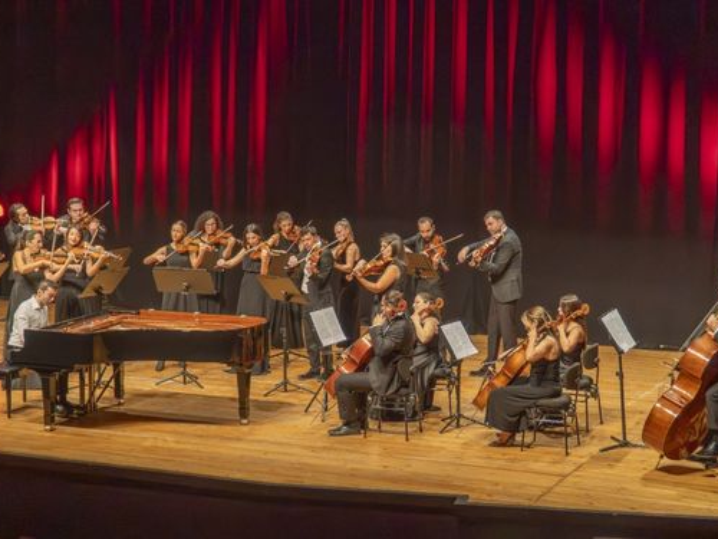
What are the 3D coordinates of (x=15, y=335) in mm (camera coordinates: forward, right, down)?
(11773, -3068, 589)

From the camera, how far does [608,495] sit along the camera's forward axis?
927cm

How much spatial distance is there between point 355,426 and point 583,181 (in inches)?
212

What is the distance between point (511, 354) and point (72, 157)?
9.43 meters

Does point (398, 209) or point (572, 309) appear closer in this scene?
point (572, 309)

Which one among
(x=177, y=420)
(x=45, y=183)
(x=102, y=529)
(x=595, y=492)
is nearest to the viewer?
(x=102, y=529)

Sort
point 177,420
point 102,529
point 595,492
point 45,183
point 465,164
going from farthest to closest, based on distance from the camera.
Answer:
point 45,183 > point 465,164 > point 177,420 > point 595,492 > point 102,529

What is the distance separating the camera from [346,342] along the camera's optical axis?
14.2 meters

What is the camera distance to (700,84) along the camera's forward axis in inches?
569

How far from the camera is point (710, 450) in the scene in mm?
9902

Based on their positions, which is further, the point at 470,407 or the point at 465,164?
the point at 465,164

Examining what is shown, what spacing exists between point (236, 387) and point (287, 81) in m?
5.11

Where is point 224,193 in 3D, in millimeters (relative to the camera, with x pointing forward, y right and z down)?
(17194, -1742, -988)

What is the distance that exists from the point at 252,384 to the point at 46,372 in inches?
106

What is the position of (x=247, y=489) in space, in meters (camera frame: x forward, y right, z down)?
(6.04, -0.51, 1.00)

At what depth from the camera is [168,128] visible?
57.5ft

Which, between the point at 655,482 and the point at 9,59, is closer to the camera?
the point at 655,482

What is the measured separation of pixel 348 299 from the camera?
45.2ft

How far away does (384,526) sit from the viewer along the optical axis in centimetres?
583

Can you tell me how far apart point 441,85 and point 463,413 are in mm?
5329

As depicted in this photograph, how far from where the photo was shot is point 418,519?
5.77 metres

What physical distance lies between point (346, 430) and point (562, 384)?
181 cm

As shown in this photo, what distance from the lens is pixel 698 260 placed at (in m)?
14.7
